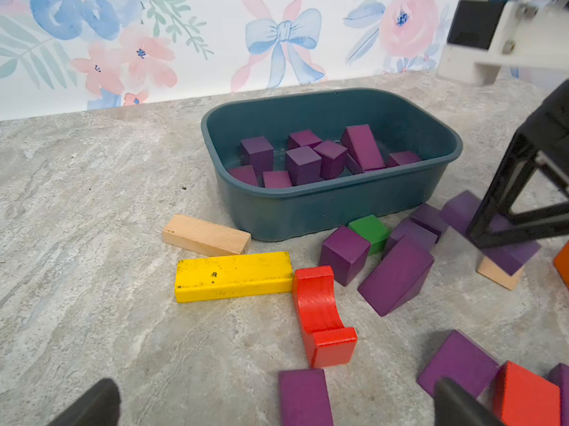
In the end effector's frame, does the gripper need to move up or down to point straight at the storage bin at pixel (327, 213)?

down

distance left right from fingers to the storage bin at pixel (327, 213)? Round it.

right: 4 cm

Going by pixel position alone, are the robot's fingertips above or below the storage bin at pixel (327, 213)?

below

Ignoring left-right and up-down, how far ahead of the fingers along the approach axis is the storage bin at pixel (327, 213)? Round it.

19 cm

